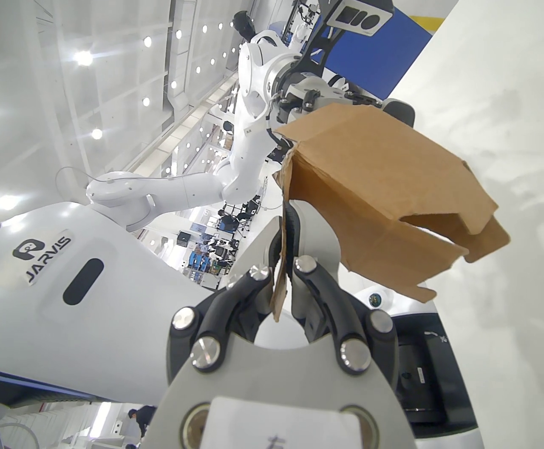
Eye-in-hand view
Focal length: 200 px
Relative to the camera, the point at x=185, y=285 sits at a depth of 39.7 centimeters.
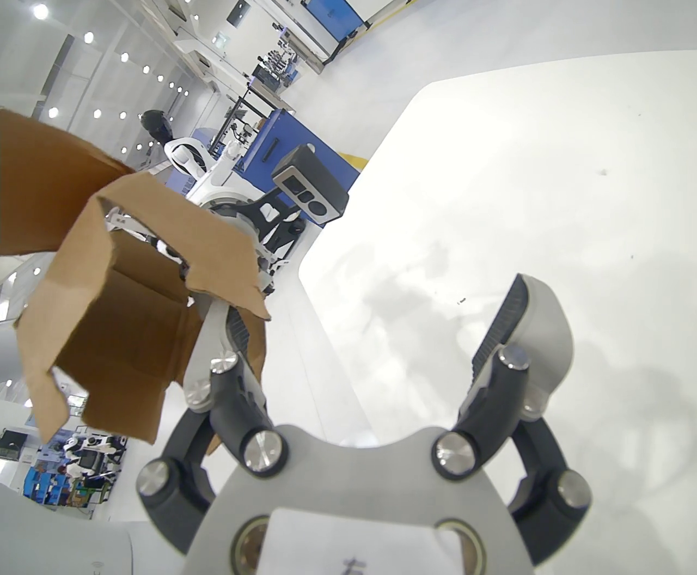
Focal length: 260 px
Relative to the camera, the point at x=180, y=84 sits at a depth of 521.1 centimeters.
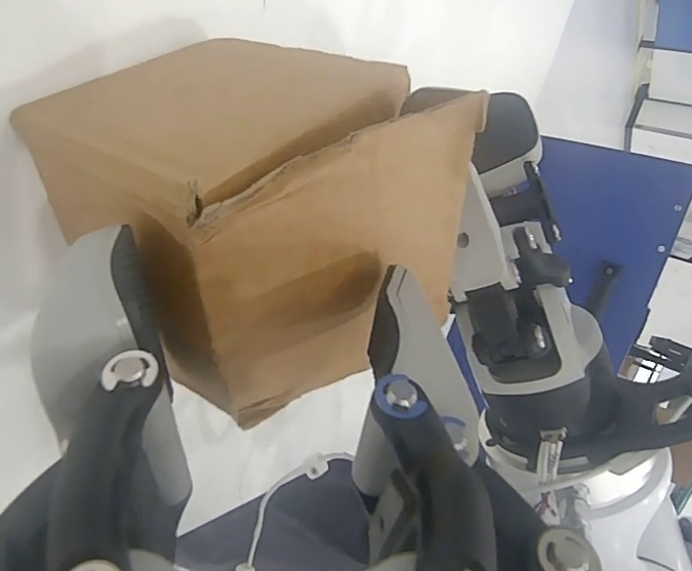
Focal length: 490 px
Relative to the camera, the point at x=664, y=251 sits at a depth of 59.9 centimeters.
